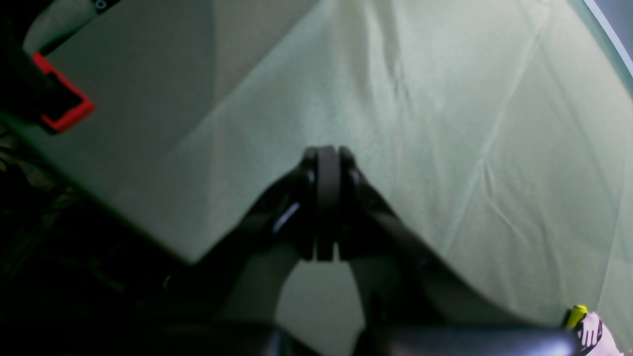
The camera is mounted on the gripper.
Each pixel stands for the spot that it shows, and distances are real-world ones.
Q1. distance from pixel column 447, row 74 to pixel column 330, row 106? Reply in plain English.
A1. From pixel column 447, row 74 to pixel column 330, row 106 it is 15.7 centimetres.

Q2. distance from pixel column 131, row 64 to pixel column 61, row 29? Reply in plain English.
A2. From pixel column 131, row 64 to pixel column 61, row 29 it is 5.2 centimetres.

Q3. distance from pixel column 452, row 238 to pixel column 231, row 219? Reply in plain English.
A3. From pixel column 452, row 238 to pixel column 231, row 219 it is 20.6 centimetres.

